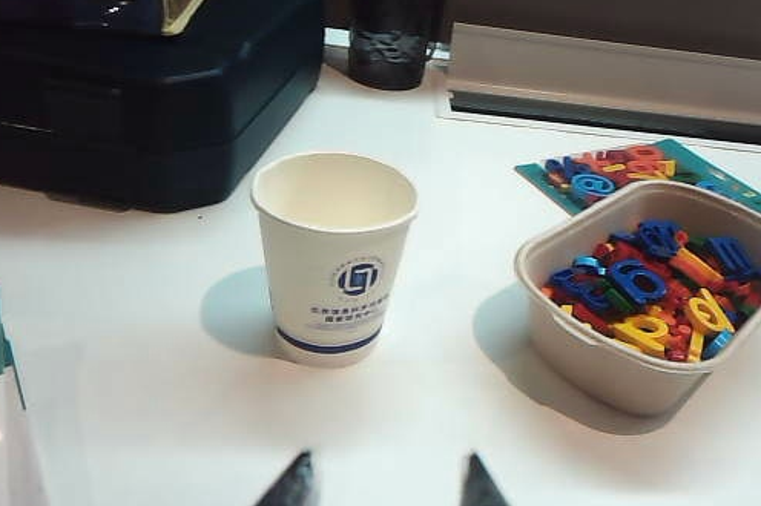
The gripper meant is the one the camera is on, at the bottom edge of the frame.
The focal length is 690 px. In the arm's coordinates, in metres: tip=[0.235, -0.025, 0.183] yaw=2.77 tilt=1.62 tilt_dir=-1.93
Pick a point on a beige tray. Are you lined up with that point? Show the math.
Beige tray: pixel (554, 325)
Going straight down, the gripper lands: below the image
Offset right in the image: about 0.066 m
Offset up in the image: about 0.204 m
Image right, in the arm's axes = (cos(yaw), sin(yaw)) = (cos(2.77), sin(2.77)) = (-0.932, 0.363)
Image up, in the arm's axes = (-sin(yaw), cos(yaw)) = (-0.363, -0.932)
Move = offset right * image right + offset up * image up = 0.066 * (-0.932, 0.363) + 0.204 * (-0.363, -0.932) = (-0.136, -0.166) m
Goal = tip + move = (0.235, -0.025) + (-0.136, -0.166) = (0.099, -0.191) m
Distance to move = sqrt((-0.136)^2 + (-0.166)^2) = 0.215 m
Lined up (within 0.02 m)? 0.215 >= 0.02, so no
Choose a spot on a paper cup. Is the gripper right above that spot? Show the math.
Paper cup: pixel (338, 255)
Going straight down, the gripper lands: below the image
Offset right in the image: about -0.035 m
Offset up in the image: about 0.185 m
Image right, in the arm's axes = (cos(yaw), sin(yaw)) = (cos(2.77), sin(2.77)) = (-0.932, 0.363)
Image up, in the arm's axes = (-sin(yaw), cos(yaw)) = (-0.363, -0.932)
Move = offset right * image right + offset up * image up = -0.035 * (-0.932, 0.363) + 0.185 * (-0.363, -0.932) = (-0.035, -0.185) m
Goal = tip + move = (0.235, -0.025) + (-0.035, -0.185) = (0.200, -0.210) m
Distance to move = sqrt((-0.035)^2 + (-0.185)^2) = 0.188 m
Lined up (within 0.02 m)? 0.188 >= 0.02, so no
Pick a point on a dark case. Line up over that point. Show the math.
Dark case: pixel (137, 94)
Going straight down, the gripper lands: below the image
Offset right in the image: about -0.166 m
Offset up in the image: about 0.304 m
Image right, in the arm's axes = (cos(yaw), sin(yaw)) = (cos(2.77), sin(2.77)) = (-0.932, 0.363)
Image up, in the arm's axes = (-sin(yaw), cos(yaw)) = (-0.363, -0.932)
Move = offset right * image right + offset up * image up = -0.166 * (-0.932, 0.363) + 0.304 * (-0.363, -0.932) = (0.044, -0.344) m
Goal = tip + move = (0.235, -0.025) + (0.044, -0.344) = (0.279, -0.369) m
Distance to move = sqrt(0.044^2 + (-0.344)^2) = 0.347 m
Already lined up (within 0.02 m)? 0.347 >= 0.02, so no
